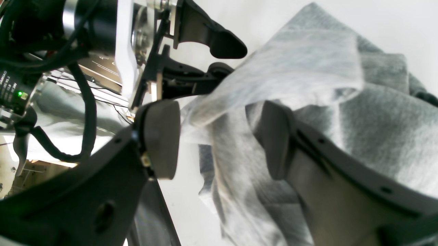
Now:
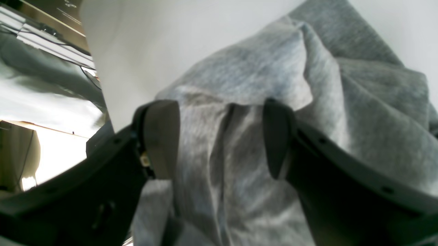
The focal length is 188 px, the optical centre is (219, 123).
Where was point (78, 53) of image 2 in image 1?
[112, 95]
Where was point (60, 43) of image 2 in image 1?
[96, 87]
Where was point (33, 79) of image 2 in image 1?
[72, 122]
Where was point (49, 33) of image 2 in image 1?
[88, 82]
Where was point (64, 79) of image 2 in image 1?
[98, 120]
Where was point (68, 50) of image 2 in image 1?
[103, 92]
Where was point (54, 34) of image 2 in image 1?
[92, 80]
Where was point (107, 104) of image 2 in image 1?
hidden
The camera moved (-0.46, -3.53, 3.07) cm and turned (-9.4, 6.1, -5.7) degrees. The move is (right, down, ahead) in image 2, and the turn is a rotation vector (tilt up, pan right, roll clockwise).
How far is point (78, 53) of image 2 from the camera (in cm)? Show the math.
Match in image 1: (112, 95)
Lens distortion: small
Corrected for the turn = (112, 95) rotated by (9.4, -6.1, 5.7) degrees = (83, 46)
Shift in y = 46 - 53 = -7 px, too small to triangulate
Estimated depth ≈ 73.7 cm
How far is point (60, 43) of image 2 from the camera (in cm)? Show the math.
Match in image 1: (96, 87)
Lens distortion: small
Corrected for the turn = (96, 87) rotated by (9.4, -6.1, 5.7) degrees = (64, 34)
Shift in y = 34 - 43 = -9 px, too small to triangulate
Estimated depth ≈ 68.1 cm
